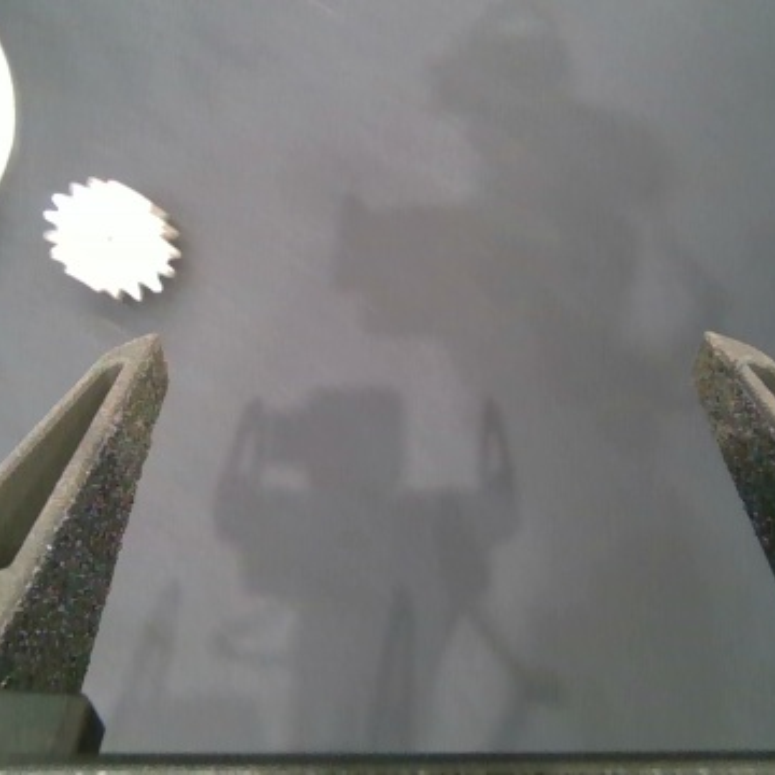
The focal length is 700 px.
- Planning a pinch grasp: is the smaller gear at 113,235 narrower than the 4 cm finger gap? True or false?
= False.
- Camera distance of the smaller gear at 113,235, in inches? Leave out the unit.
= 11.1
